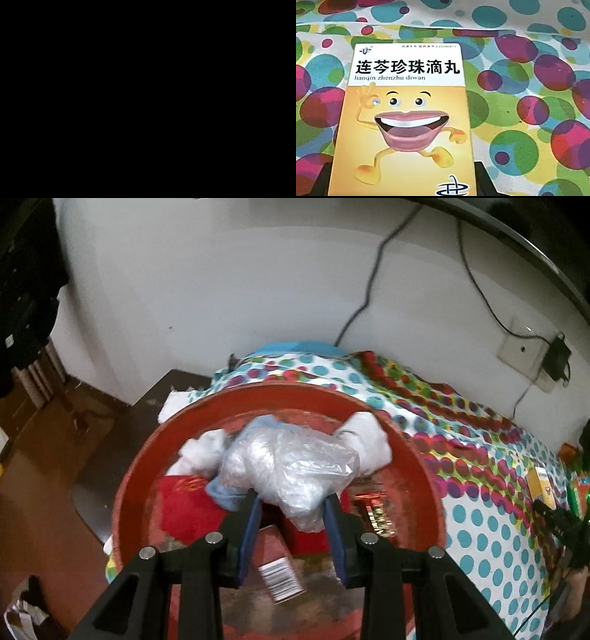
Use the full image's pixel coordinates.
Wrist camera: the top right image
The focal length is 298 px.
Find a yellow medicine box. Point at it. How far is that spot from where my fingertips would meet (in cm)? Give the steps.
Where the fingertips would meet: pixel (405, 176), depth ~ 12.9 cm
Yellow medicine box: pixel (403, 138), depth ~ 10.7 cm
Ahead = object depth - fingertip depth = 10.7 - 12.9 = -2.2 cm
Right of the fingertips ~ -0.1 cm
Down from the fingertips ~ -2.1 cm
Straight-line distance = sqrt(ahead**2 + right**2 + down**2) = sqrt((-2.2)**2 + (-0.1)**2 + (-2.1)**2) = 3.0 cm
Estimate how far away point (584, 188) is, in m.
0.116
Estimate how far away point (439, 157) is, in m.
0.102
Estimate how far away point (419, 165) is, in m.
0.100
